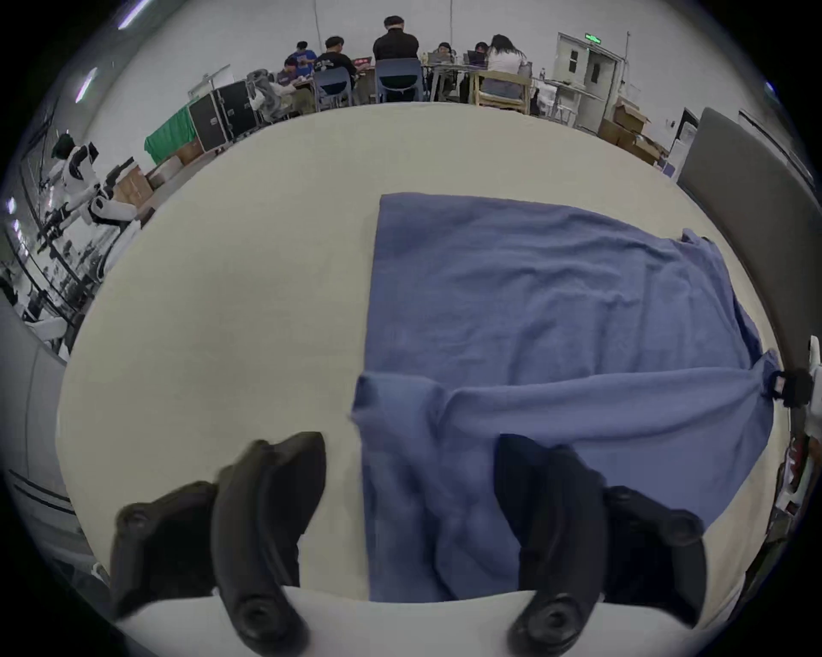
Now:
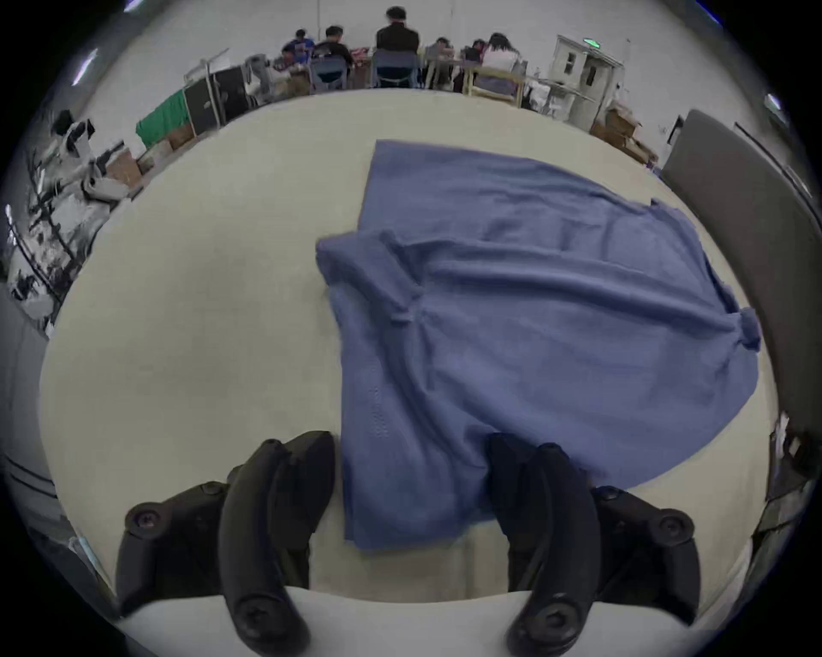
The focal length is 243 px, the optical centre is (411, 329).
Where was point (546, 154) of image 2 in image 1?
[575, 185]
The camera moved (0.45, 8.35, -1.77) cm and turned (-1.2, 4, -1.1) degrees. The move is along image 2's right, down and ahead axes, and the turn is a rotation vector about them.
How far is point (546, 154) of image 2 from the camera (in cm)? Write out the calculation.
Same point in image 1: (575, 185)
Lens distortion: too large to triangulate
Depth by eye ~ 32.2 cm
